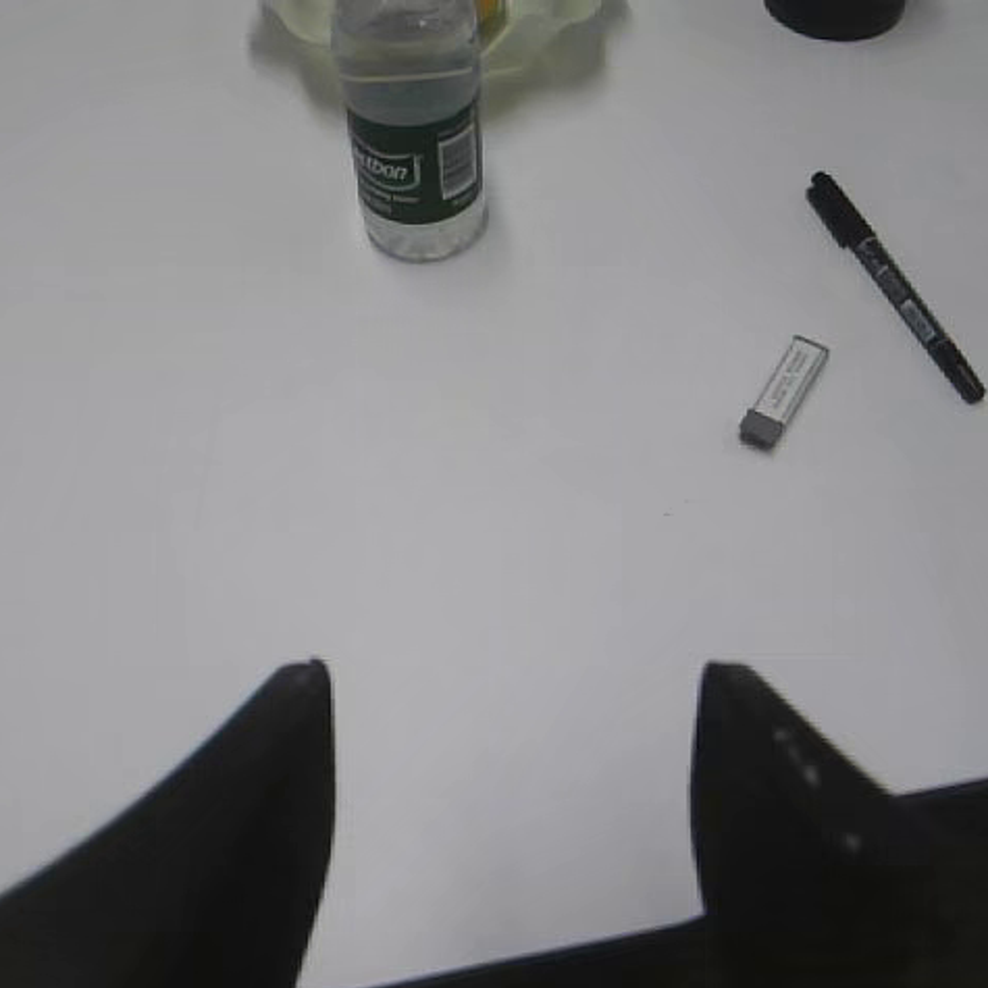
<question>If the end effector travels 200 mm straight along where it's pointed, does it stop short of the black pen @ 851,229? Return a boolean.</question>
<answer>true</answer>
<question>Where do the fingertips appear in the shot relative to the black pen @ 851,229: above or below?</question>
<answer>below</answer>
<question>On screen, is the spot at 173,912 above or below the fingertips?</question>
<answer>below</answer>
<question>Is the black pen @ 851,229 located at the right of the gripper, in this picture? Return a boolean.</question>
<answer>true</answer>
